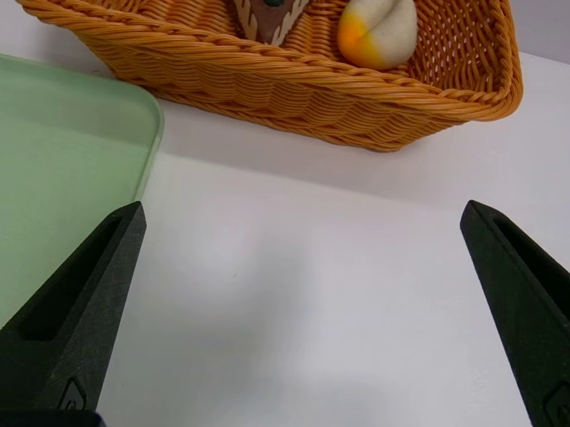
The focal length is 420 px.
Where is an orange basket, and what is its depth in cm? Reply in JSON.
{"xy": [170, 48], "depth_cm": 21.8}
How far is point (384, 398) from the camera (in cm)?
23.7
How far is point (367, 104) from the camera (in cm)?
24.8
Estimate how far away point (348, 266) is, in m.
0.27
